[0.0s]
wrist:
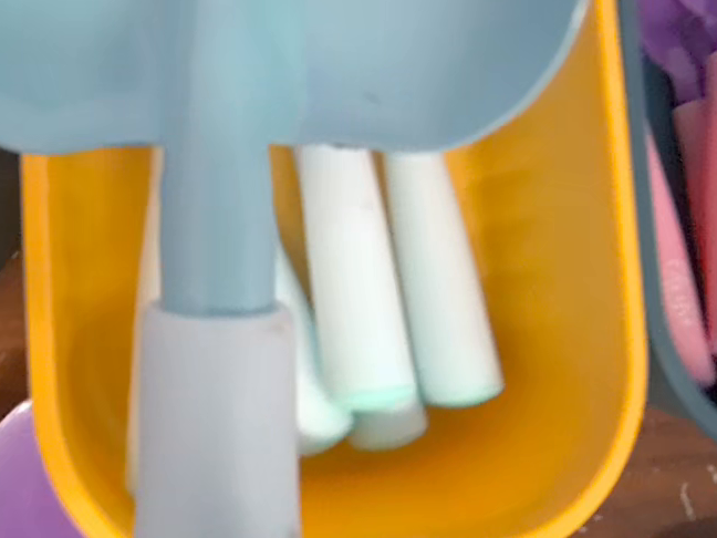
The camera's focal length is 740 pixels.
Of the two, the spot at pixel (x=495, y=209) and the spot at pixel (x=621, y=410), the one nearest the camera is the spot at pixel (x=621, y=410).
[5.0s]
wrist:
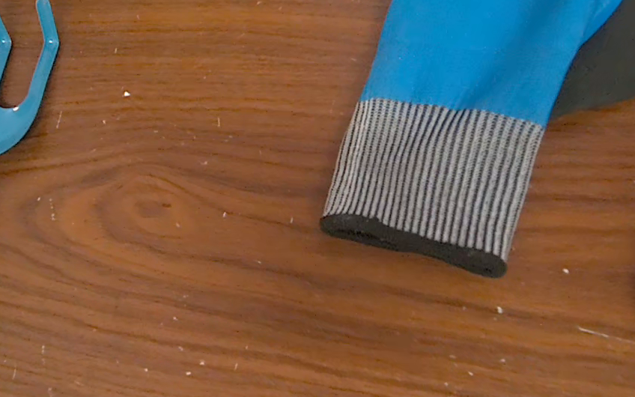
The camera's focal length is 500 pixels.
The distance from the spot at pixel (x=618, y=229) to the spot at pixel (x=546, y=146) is 42 mm.
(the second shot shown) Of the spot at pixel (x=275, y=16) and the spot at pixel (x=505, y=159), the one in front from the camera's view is the spot at pixel (x=505, y=159).
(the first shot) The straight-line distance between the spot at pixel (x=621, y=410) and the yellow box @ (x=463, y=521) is 51 mm.
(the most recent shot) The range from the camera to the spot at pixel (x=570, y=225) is 233 mm.
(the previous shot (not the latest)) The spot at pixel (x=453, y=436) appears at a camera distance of 250 mm.
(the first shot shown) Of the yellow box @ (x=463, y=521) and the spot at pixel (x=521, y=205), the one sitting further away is the spot at pixel (x=521, y=205).
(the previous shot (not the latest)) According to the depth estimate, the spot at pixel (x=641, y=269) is 233 mm from the camera.
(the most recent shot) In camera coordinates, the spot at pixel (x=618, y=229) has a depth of 231 mm.
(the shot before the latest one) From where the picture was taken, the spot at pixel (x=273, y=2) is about 79 mm away.
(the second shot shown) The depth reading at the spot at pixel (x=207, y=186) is 250 mm.
